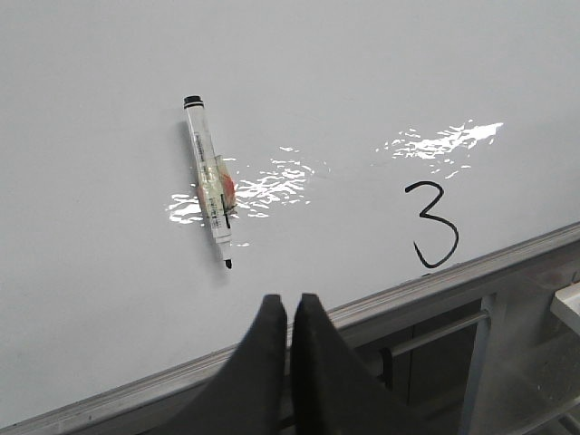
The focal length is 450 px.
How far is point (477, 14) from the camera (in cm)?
45.3
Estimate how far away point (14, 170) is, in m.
0.326
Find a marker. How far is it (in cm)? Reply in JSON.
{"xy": [214, 198], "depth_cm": 34.3}
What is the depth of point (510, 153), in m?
0.456
